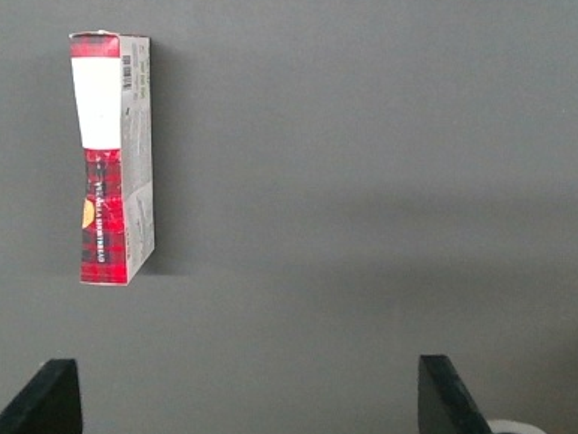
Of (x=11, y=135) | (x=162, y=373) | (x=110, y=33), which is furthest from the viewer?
(x=162, y=373)

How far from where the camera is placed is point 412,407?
0.671 m

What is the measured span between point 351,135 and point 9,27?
1.062ft

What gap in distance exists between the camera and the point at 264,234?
568 mm

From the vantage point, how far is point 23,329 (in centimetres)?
59.4

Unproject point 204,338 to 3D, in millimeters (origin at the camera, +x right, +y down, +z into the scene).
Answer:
(-86, 123, 599)

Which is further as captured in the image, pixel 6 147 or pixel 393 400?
pixel 393 400

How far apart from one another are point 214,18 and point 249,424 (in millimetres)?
415

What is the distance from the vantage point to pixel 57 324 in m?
0.592

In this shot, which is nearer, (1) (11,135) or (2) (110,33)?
(2) (110,33)

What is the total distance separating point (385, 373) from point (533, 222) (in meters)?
0.214

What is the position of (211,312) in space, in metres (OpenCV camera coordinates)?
(-0.078, 0.095, 0.591)

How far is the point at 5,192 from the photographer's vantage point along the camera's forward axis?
0.552 metres

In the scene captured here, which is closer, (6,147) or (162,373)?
(6,147)

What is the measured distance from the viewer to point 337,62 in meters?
0.519

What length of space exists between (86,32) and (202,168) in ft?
0.518

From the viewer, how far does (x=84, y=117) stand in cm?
46.0

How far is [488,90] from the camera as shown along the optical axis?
20.75 inches

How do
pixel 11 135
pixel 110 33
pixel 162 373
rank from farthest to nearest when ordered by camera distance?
pixel 162 373
pixel 11 135
pixel 110 33

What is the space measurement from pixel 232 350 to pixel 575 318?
34.9 centimetres

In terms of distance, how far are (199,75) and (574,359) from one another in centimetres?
47.4

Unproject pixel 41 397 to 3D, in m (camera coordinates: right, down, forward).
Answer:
(-0.051, 0.037, 0.122)

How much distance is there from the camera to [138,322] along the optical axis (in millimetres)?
593
